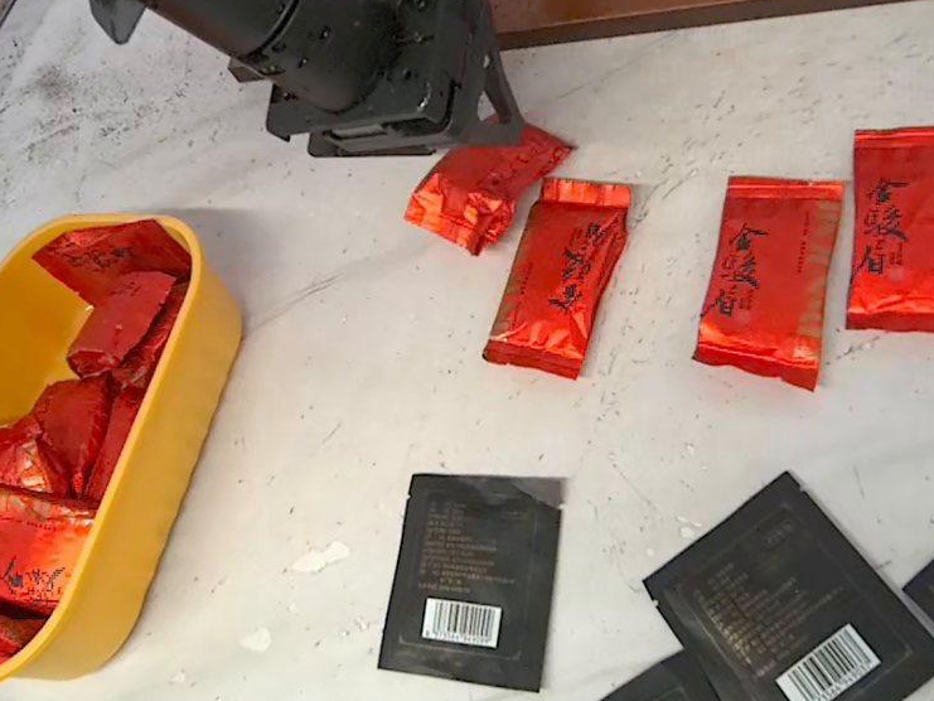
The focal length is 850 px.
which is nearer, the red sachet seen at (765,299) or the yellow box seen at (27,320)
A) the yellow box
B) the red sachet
B
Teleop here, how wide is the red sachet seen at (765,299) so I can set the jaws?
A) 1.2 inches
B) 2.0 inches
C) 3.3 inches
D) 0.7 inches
B
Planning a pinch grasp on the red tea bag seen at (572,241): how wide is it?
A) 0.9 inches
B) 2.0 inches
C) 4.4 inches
B
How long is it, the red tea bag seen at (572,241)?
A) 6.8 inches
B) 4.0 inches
B
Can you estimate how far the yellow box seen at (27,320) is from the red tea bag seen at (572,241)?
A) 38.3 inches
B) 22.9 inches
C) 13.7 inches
C
